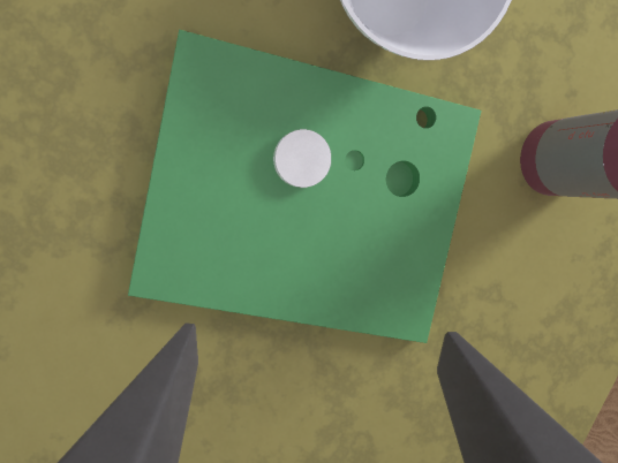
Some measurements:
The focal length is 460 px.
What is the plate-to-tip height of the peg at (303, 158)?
About 0.8 centimetres
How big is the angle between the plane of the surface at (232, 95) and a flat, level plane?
About 0 degrees
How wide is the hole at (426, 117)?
About 1.4 centimetres
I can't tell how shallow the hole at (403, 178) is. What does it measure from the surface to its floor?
About 1.0 centimetres
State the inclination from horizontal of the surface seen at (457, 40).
About 67 degrees
